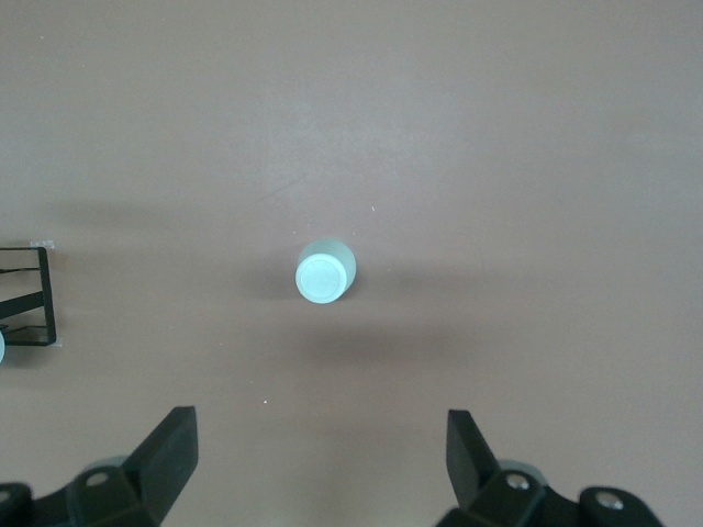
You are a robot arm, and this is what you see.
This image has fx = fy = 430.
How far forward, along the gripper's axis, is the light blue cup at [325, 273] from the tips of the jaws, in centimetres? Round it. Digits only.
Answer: 31
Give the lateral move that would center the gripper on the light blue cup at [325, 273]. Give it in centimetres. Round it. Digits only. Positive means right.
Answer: -2
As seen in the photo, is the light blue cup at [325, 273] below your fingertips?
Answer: no
